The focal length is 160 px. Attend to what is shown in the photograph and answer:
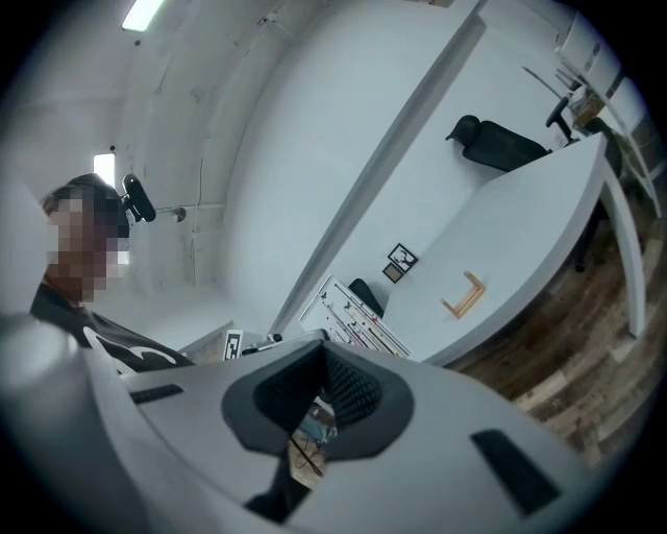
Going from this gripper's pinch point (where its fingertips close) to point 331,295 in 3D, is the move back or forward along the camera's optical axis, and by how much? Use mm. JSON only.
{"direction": "forward", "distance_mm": 110}

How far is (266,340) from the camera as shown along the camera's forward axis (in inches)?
9.57

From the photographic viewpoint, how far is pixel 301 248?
4.881 ft

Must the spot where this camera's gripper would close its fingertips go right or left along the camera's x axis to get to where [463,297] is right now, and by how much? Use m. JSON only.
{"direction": "right", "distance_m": 0.336}

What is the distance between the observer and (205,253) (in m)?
2.20

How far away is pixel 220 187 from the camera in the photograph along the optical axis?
170.4cm

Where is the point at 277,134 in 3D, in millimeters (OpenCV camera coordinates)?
(-545, -1326, 1268)

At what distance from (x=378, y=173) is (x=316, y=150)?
55.5 centimetres

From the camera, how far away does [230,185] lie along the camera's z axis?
1811 millimetres

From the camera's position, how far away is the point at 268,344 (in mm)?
235

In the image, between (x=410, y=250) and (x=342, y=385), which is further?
(x=410, y=250)

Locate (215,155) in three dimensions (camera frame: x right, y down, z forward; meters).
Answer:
(-1.370, -1.291, 1.374)

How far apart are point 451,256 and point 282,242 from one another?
1449 mm

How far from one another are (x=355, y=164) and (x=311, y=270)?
1.07 m

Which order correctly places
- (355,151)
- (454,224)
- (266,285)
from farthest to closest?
(266,285)
(355,151)
(454,224)

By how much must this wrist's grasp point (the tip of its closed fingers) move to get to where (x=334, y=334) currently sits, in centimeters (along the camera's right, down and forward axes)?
(1.0, 3.6, 8.9)

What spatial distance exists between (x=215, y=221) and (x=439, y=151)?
2.73 m

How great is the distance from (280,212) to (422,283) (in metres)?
1.39

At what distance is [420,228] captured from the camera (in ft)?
3.44

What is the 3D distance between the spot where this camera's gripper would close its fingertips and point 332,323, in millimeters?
99

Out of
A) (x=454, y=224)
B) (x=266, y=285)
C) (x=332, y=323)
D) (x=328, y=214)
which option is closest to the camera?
(x=332, y=323)

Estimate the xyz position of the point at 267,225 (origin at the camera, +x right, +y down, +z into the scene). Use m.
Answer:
(-0.712, -0.440, 1.638)

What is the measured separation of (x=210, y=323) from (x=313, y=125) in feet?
10.02

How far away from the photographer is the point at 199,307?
2.22 metres

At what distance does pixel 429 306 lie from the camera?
0.47m

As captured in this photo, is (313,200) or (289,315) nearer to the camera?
(313,200)
